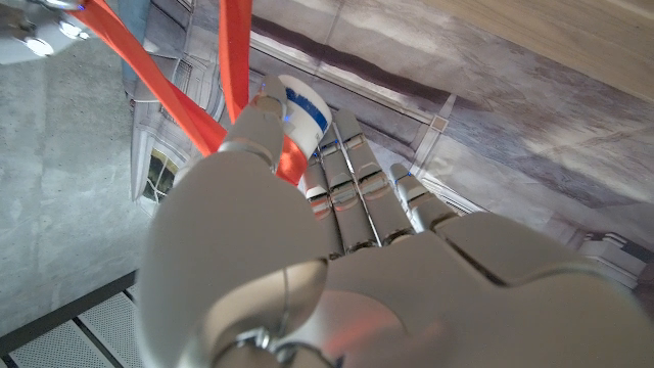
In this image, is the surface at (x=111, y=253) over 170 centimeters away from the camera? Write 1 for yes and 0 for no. 0
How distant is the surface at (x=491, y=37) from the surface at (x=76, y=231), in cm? around 148.0 centimeters
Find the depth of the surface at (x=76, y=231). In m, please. around 0.928 meters
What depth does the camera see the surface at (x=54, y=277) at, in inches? around 36.9 inches
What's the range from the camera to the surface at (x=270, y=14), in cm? around 58.0 centimeters
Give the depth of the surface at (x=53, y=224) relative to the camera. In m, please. around 0.842 meters
